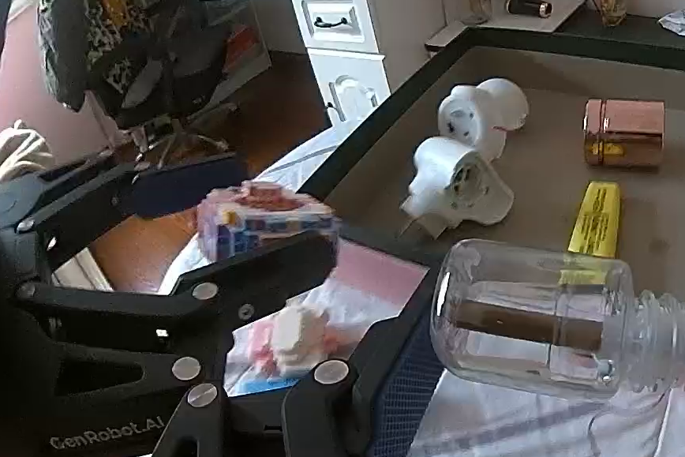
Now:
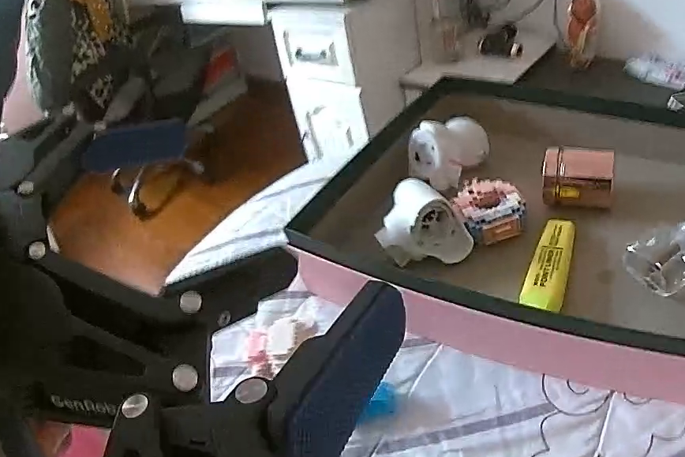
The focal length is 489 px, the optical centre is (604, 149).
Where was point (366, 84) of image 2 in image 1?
[390, 49]
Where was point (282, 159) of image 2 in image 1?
[307, 131]
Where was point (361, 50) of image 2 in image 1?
[383, 15]
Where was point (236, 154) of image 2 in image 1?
[260, 130]
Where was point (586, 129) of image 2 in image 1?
[629, 80]
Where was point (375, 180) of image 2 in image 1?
[397, 142]
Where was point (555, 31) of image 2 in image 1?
out of view
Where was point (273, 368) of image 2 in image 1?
[278, 365]
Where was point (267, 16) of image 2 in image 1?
out of view
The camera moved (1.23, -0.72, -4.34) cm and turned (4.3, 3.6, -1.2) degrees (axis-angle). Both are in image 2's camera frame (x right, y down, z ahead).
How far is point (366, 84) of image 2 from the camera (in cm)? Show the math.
Same point in image 1: (390, 49)
Lens distortion: too large to triangulate
Estimated depth ~ 106.8 cm
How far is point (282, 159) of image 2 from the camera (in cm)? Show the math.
Same point in image 1: (307, 131)
Lens distortion: too large to triangulate
Estimated depth ~ 154.5 cm
